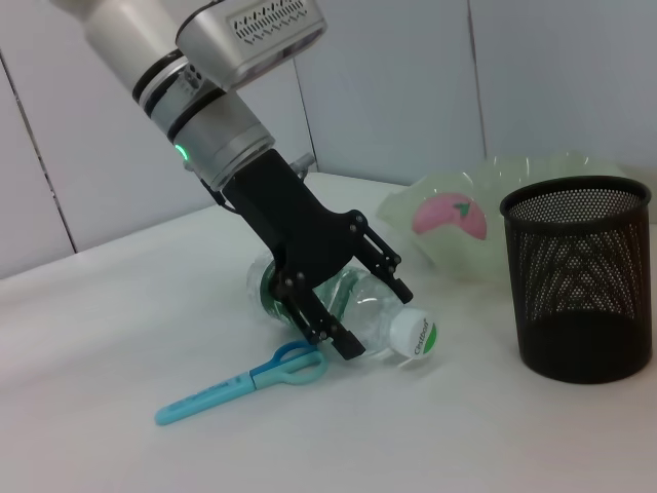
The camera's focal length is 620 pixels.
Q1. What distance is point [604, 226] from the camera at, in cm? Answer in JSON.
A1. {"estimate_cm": 33.4}

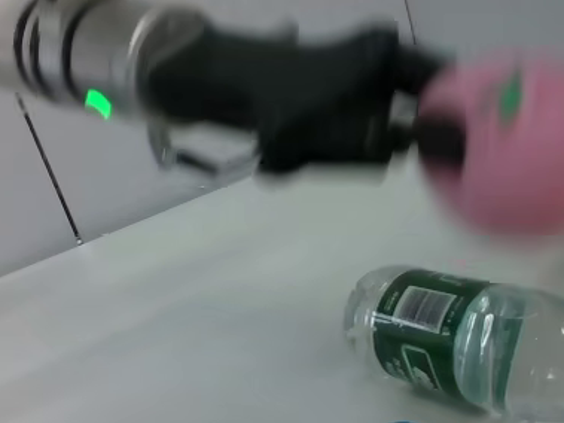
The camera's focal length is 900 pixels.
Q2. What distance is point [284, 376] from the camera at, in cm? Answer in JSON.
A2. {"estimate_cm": 52.7}

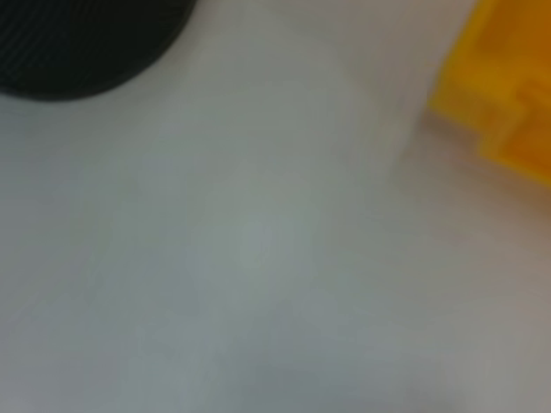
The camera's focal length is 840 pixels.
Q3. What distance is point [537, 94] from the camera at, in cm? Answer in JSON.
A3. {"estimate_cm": 15.7}

